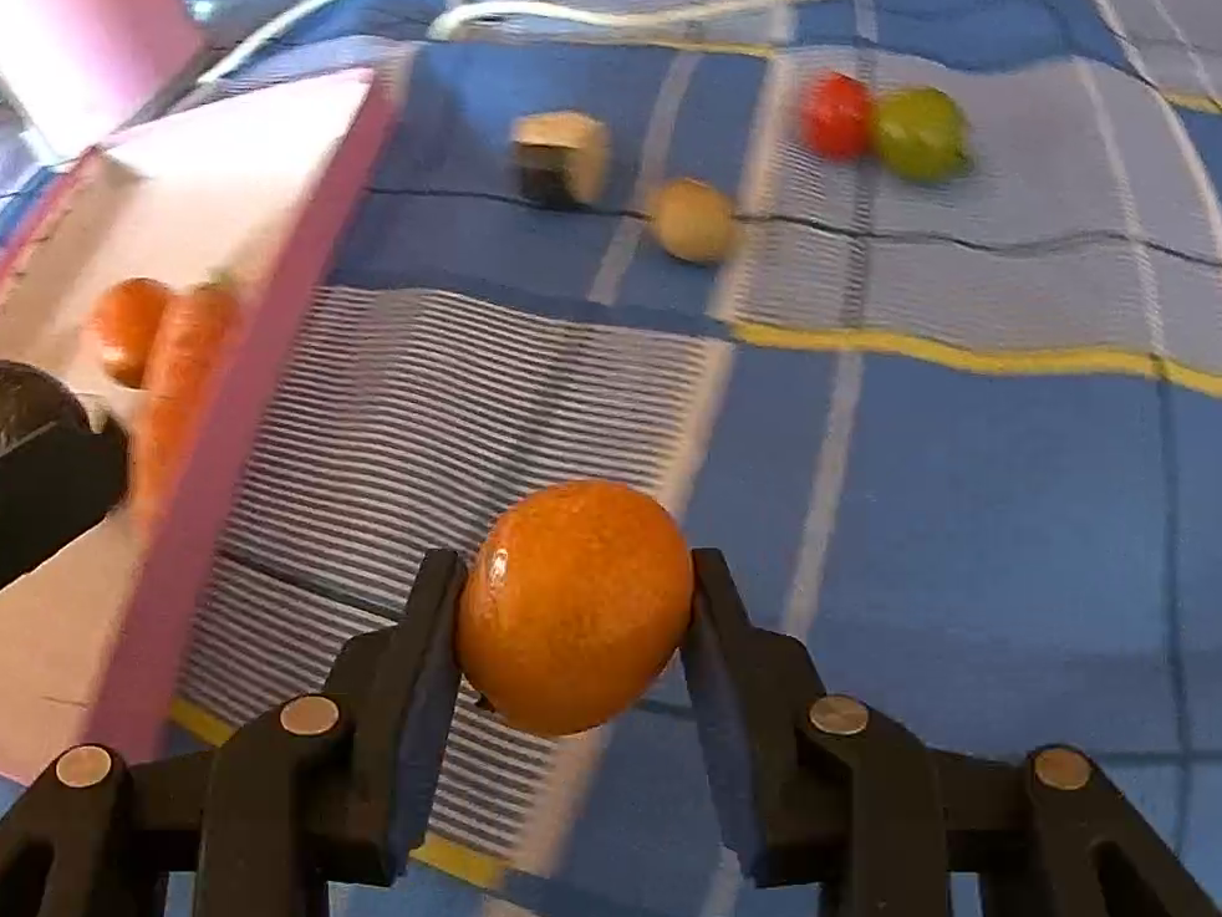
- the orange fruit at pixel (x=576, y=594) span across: 3 centimeters
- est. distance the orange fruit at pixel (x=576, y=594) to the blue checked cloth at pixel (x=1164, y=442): 17 centimeters
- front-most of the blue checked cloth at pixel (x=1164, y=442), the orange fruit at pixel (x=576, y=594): the orange fruit
